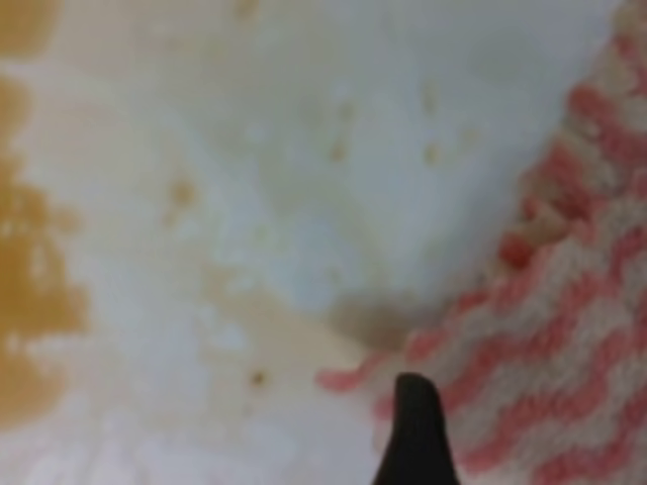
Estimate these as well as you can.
Query: What's the distance from my viewpoint to the spot at pixel (275, 211) in centimetres?
Result: 17 cm
Query: How far away does the spot at pixel (37, 341) sit from the point where this was shot in centimetres?
Result: 17 cm
Query: I'd like the distance from the camera to the spot at pixel (376, 21). [centimetres]
Result: 16 cm
Query: Is the spot at pixel (109, 317) less than 8.2 cm out from the lens? Reply YES or NO.
Result: NO
Query: Find the distance between the spot at pixel (167, 232) and the camera. [centimetres]
Result: 16 cm
Query: Depth to the spot at pixel (77, 337), please. [centimetres]
Result: 17 cm
